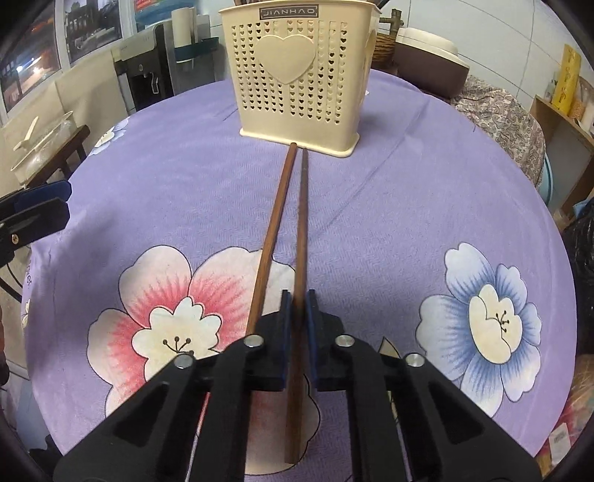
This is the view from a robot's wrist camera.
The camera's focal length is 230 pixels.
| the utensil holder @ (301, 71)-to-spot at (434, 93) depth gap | 31 centimeters |
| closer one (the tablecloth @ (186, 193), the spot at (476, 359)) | the spot at (476, 359) |
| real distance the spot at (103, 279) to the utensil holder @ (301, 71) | 24 centimeters |
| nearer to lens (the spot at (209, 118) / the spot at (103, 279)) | the spot at (103, 279) |
